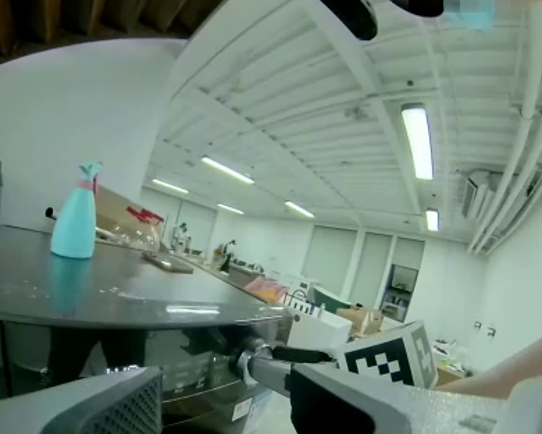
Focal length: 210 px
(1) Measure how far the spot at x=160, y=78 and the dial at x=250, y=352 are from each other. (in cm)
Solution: 210.1cm.
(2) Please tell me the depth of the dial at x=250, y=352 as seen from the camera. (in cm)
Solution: 23.8cm.
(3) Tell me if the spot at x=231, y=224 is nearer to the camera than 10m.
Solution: Yes.
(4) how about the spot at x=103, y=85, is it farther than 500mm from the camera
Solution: Yes.
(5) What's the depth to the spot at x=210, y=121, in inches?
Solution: 122.7in.
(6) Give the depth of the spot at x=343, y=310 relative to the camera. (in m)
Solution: 4.491m.
